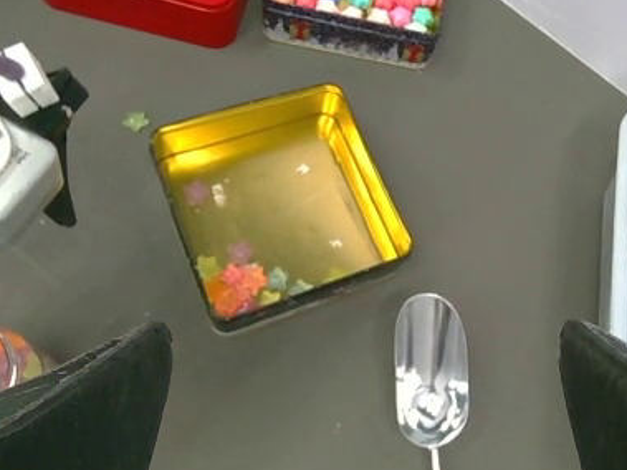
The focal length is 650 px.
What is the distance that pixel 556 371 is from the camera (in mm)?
546

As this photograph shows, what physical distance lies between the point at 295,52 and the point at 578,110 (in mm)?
296

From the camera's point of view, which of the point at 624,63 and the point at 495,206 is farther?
the point at 624,63

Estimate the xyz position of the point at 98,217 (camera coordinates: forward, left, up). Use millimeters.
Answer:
(563, 178, 14)

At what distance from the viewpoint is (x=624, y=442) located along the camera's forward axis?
4.22 inches

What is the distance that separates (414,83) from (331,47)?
0.291ft

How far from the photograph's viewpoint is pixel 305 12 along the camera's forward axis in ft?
1.973

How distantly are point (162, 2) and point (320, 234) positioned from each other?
247mm

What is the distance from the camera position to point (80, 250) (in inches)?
21.68

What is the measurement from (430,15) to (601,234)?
10.97 inches

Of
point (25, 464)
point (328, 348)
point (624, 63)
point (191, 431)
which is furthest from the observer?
point (624, 63)

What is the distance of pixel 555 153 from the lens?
2.067ft

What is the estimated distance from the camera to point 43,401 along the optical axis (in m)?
0.099

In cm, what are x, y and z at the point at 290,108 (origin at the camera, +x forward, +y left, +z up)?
(57.9, 1.9, 11.1)

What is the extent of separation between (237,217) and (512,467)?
1.020 feet

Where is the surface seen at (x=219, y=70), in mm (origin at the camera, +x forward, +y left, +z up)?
(628, 87, 155)

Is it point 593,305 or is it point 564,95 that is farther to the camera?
point 564,95

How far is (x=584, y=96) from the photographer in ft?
2.163

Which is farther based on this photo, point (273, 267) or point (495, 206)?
point (495, 206)

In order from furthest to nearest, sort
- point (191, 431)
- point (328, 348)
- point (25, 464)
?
point (328, 348) > point (191, 431) > point (25, 464)

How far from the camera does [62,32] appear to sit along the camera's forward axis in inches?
24.69

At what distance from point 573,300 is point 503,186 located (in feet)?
0.413

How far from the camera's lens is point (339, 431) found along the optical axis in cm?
51.4
